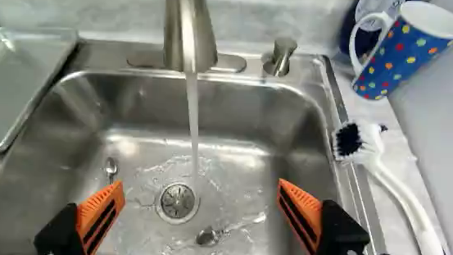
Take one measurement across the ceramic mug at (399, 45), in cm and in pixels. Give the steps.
Actual size ≈ 10.8 cm
Opposite edges: (374, 13), (417, 69)
Size in pixels = √((417 - 374)² + (69 - 13)²) = 71 px
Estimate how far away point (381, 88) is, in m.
0.342
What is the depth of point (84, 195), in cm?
48.5
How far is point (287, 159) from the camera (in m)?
0.465
